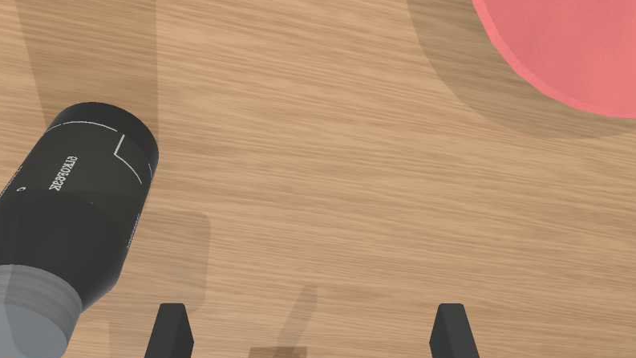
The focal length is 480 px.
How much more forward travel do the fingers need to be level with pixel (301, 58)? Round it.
Approx. 4 inches

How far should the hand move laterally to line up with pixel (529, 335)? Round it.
Right by 5 inches

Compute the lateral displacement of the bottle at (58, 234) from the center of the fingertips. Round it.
Left by 3 inches

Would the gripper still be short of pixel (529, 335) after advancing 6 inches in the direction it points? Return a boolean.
False

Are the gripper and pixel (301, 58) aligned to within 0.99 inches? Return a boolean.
False

